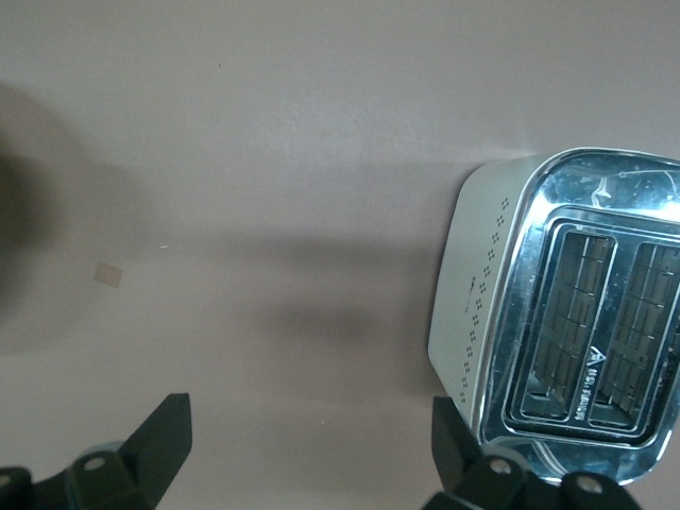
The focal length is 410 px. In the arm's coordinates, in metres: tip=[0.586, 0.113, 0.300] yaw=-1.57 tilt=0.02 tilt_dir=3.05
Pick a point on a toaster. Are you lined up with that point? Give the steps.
Toaster: pixel (554, 347)
Going straight down, the gripper lands at: (331, 272)
Offset right in the picture ≈ 0.177 m
Offset up in the picture ≈ -0.035 m
Picture right, in the arm's axes = (cos(yaw), sin(yaw)) = (cos(-1.57), sin(-1.57)) = (0.001, -1.000)
Picture up, in the arm's axes = (-sin(yaw), cos(yaw)) = (1.000, 0.001)
Move = offset right × picture right + offset up × picture up = 0.177 × (0.001, -1.000) + (-0.035) × (1.000, 0.001) = (-0.035, -0.177) m
Goal = tip + move = (0.586, 0.113) + (-0.035, -0.177) = (0.551, -0.064) m
Length of the move = √((-0.035)² + (-0.177)²) = 0.180 m
Lined up (within 0.02 m)? 0.180 ≥ 0.02, so no
